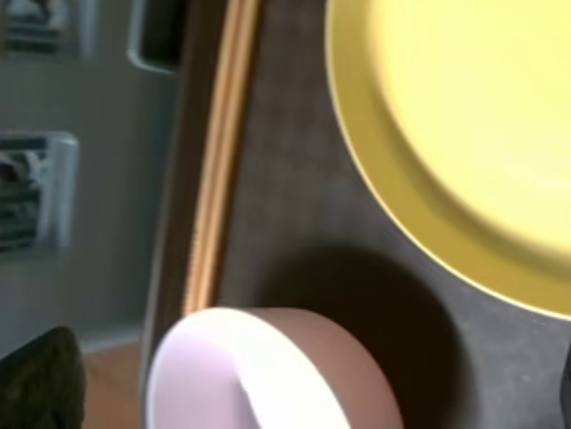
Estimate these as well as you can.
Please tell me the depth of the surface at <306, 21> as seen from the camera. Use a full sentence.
From the lens, the surface at <306, 21> is about 26.1 cm away.
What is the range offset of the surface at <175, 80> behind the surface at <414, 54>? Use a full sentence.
The offset in depth of the surface at <175, 80> relative to the surface at <414, 54> is 8.8 cm.
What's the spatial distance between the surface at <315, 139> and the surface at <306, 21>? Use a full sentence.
In the real scene, the surface at <315, 139> and the surface at <306, 21> are separated by 5.1 cm, point to point.
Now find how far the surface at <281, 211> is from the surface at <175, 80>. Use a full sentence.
The surface at <175, 80> and the surface at <281, 211> sit about 9.1 cm from each other.
